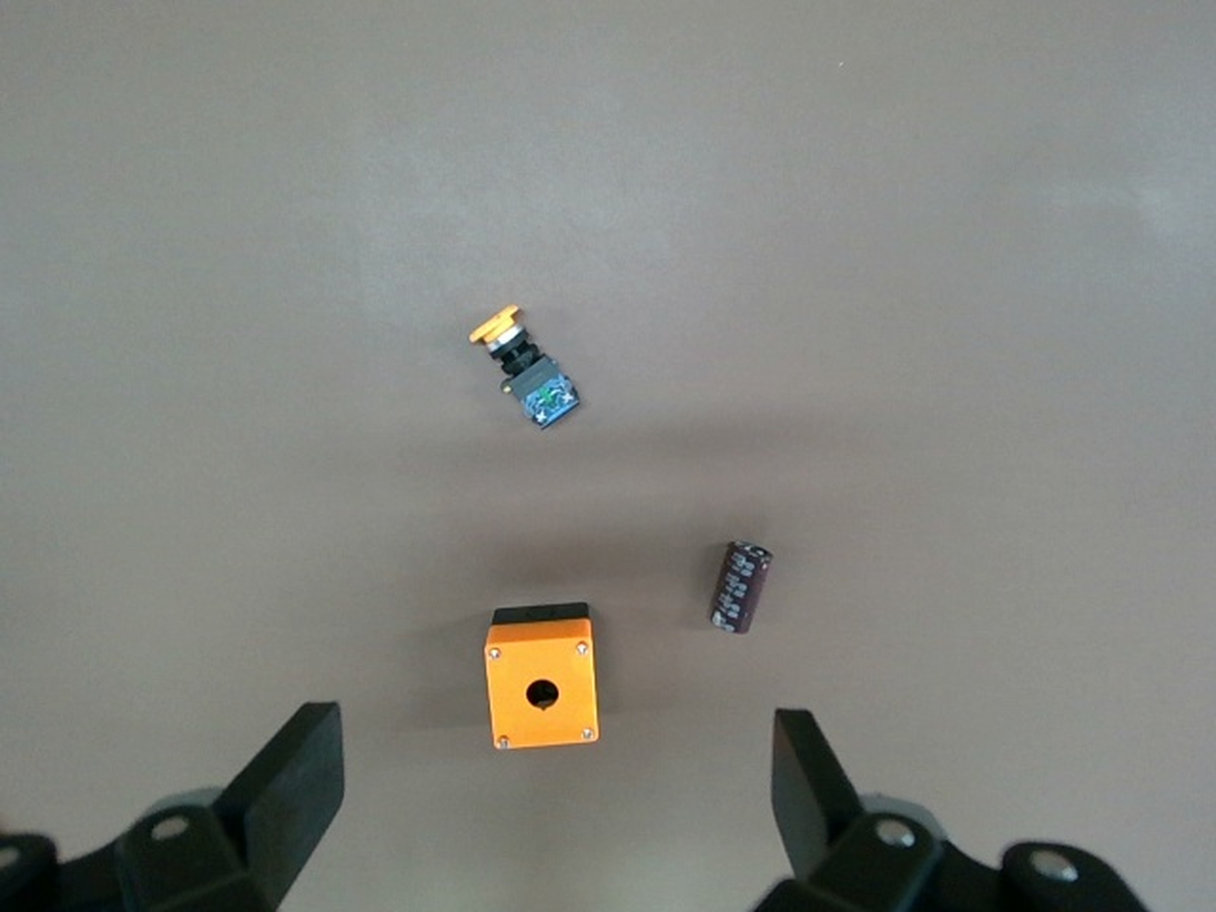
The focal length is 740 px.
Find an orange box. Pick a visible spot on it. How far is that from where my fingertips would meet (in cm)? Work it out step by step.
Where the fingertips would meet: at (564, 726), depth ≈ 16.4 cm
Orange box: at (538, 646), depth ≈ 49.6 cm
Forward = object depth − fingertip depth = 49.6 − 16.4 = 33.2 cm
Right of the fingertips ≈ -3.9 cm
Down from the fingertips ≈ 6.7 cm
Distance = √(forward² + right² + down²) = √(33.2² + (-3.9)² + 6.7²) = 34.1 cm
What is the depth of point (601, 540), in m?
0.54
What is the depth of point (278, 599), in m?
0.54
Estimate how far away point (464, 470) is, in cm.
52.6
